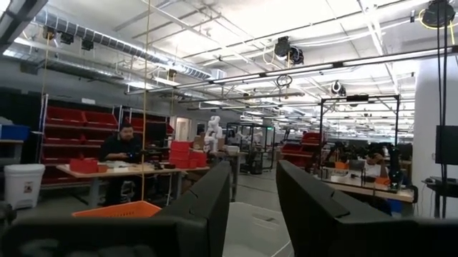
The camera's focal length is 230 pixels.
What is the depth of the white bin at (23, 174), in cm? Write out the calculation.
Physical span: about 55.5 cm
Edges: (24, 164), (24, 207)
Apparent span = 207 - 164 = 43 px
Depth = focal length * physical span / apparent span = 230 * 55.5 / 43 = 296.9 cm
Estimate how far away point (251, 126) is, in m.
4.999
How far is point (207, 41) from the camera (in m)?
3.810
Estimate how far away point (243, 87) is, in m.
5.033
